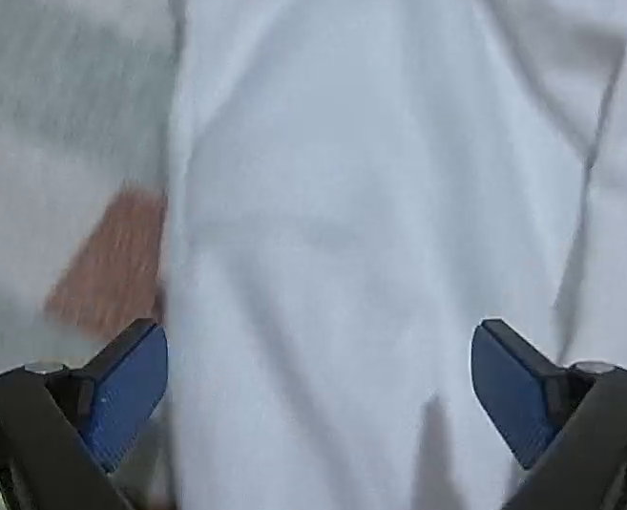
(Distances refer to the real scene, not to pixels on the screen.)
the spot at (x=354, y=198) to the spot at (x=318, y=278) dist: 3.6 centimeters
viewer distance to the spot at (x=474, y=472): 19.8 centimeters
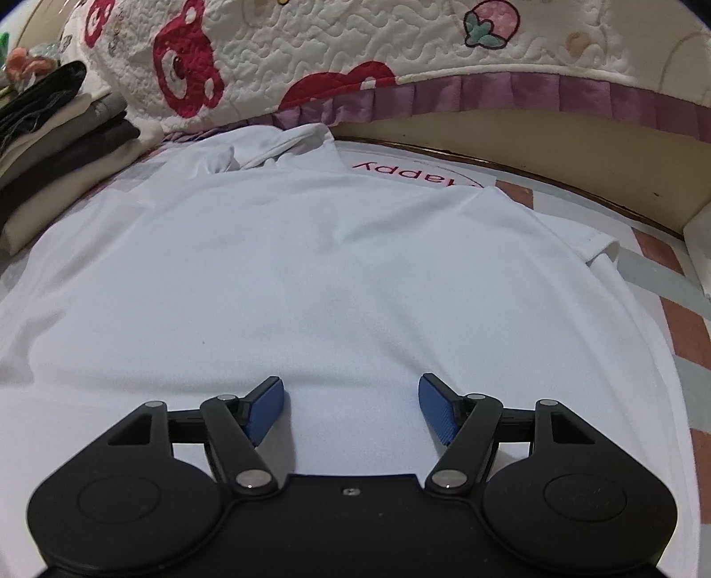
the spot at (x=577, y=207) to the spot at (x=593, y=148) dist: 8.4 centimeters
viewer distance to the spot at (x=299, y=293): 21.0 centimeters
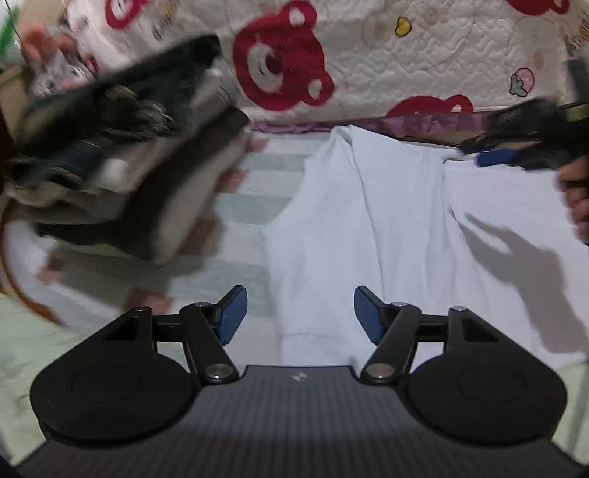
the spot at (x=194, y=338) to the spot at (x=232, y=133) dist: 41.0 centimeters
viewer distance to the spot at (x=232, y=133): 43.0 centimeters
